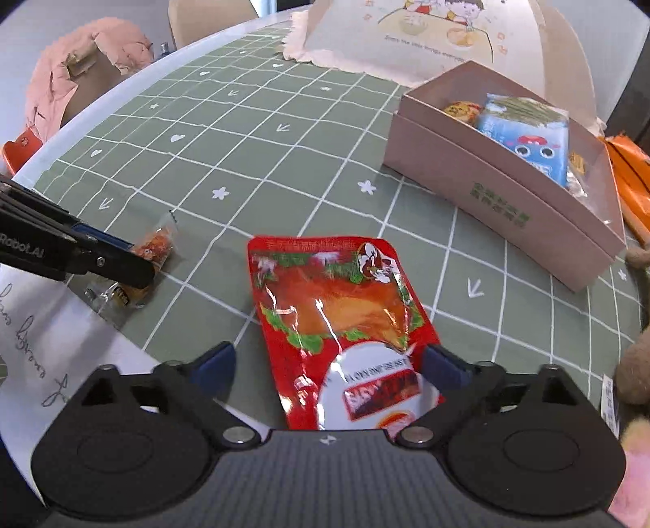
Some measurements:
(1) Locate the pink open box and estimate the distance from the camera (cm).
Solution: x=499, y=202, 19 cm
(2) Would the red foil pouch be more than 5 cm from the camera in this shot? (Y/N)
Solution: Y
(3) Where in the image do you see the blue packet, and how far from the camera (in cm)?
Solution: x=528, y=137, 20 cm
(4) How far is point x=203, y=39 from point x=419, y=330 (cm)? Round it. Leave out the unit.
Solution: 68
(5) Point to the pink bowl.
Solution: no pink bowl in view
